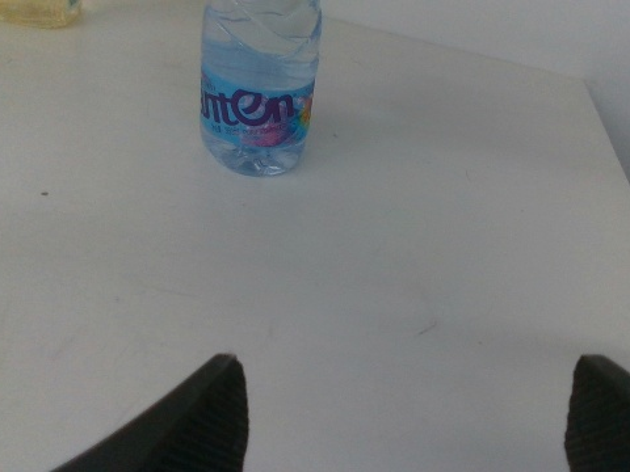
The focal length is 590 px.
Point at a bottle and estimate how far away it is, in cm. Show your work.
Location: (259, 32)
Endpoints: (201, 87), (313, 87)
Apparent size = 313 - 201 = 112 px
Actual size ≈ 6.4 cm
Depth = focal length * actual size / apparent size = 590 * 6.4 / 112 = 33.7 cm
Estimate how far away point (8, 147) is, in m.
0.339
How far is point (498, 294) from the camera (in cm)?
34.0
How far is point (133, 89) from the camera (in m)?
0.410
